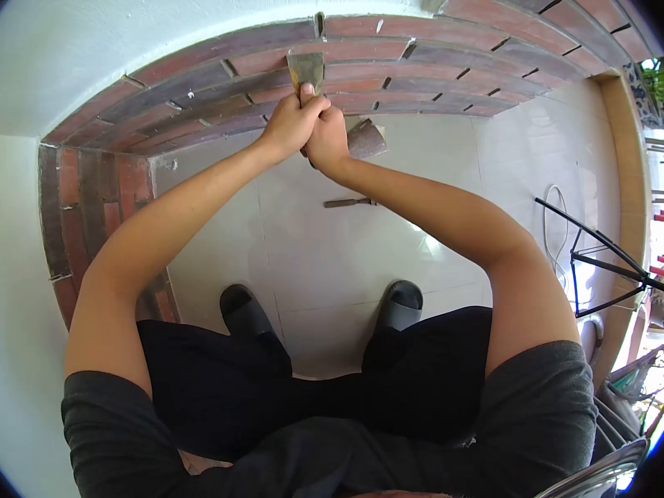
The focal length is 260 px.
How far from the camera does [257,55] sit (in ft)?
0.824

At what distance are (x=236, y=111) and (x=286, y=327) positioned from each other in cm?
54.3

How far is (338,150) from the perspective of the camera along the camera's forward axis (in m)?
0.335

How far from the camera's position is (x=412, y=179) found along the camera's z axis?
0.311 m

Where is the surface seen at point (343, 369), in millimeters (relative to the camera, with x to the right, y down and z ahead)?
(33, 324, 637)

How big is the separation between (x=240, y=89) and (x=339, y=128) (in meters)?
0.191

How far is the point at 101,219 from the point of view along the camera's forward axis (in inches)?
15.15

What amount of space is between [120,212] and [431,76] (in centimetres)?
72.8

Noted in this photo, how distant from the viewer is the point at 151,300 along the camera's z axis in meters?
0.501

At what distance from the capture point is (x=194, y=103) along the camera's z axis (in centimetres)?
34.5

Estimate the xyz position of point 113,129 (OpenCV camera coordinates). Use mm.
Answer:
(-410, -224, 307)

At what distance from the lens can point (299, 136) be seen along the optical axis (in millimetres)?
305

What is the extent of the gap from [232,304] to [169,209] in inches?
17.39

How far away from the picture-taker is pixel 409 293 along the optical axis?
24.28 inches

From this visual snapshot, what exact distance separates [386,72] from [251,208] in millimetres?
433

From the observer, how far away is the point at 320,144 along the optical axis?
1.065 feet

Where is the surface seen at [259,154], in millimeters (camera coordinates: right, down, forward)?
(-88, -116, 291)
